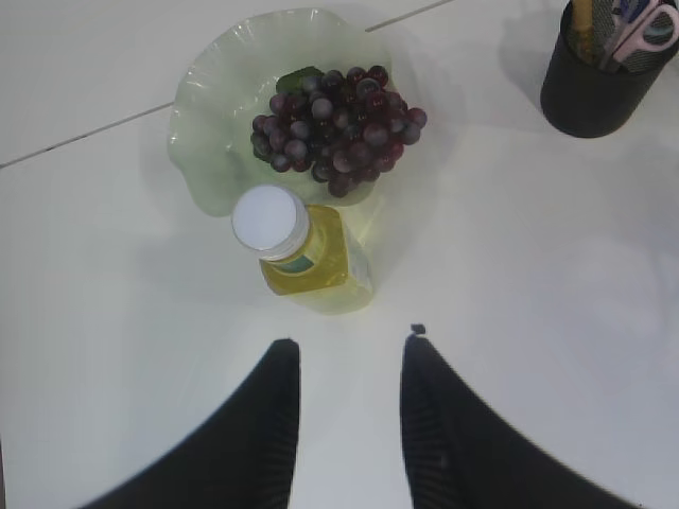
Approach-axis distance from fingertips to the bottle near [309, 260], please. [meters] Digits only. 0.196
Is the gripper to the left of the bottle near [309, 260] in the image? No
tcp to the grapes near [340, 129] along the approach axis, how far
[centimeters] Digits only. 34.3
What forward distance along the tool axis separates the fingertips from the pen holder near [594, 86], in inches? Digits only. 12.0
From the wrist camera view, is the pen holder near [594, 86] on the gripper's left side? No
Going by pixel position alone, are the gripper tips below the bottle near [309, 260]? Yes
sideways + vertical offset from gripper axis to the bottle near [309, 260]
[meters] 0.023 to the left, 0.053 down
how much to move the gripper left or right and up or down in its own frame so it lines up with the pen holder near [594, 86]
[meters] 0.183 to the right, 0.041 up
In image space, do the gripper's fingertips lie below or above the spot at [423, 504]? Above
